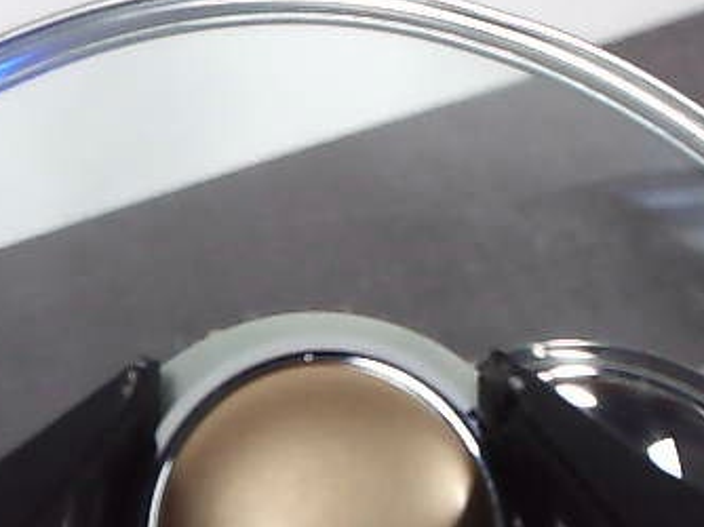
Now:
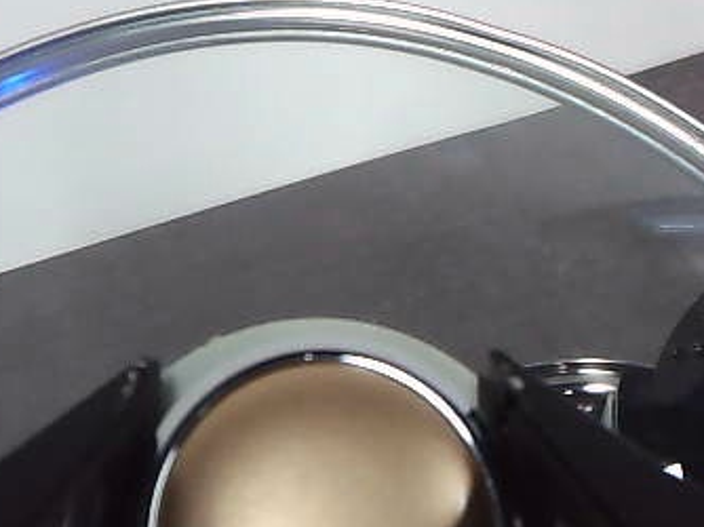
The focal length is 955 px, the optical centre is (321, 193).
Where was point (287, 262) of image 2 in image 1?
[268, 242]
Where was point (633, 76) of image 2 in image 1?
[613, 45]
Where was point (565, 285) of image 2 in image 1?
[548, 260]
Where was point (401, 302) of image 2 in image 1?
[384, 280]
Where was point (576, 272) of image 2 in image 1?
[559, 247]
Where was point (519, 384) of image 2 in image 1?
on the gripper
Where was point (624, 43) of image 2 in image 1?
[604, 11]
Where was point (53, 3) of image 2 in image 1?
out of view
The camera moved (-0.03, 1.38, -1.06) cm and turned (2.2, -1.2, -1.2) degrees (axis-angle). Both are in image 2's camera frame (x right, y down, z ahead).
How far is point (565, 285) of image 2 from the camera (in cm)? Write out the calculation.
Same point in image 1: (548, 260)
Lens distortion: small
Without the rotation = (548, 260) rotated by (-2.2, 1.2, 1.2) degrees = (568, 302)
Disparity in y = 302 − 285 = 17 px
Pixels from centre = 302 − 193 = 109 px
Depth = (focal length × move down − pixels from centre × move ahead) ÷ disparity = (955 × 1.38 − 109 × (-1.06)) ÷ 17 = (1317.9 − (-115.54)) ÷ 17 = 1433.44 ÷ 17 = 84.3 cm
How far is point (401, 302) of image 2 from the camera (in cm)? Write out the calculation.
Same point in image 1: (384, 280)
Lens distortion: small
Without the rotation = (384, 280) rotated by (-2.2, 1.2, 1.2) degrees = (402, 319)
Disparity in y = 319 − 302 = 17 px
Pixels from centre = 319 − 193 = 126 px
Depth = (focal length × move down − pixels from centre × move ahead) ÷ disparity = (955 × 1.38 − 126 × (-1.06)) ÷ 17 = (1317.9 − (-133.56)) ÷ 17 = 1451.46 ÷ 17 = 85.4 cm
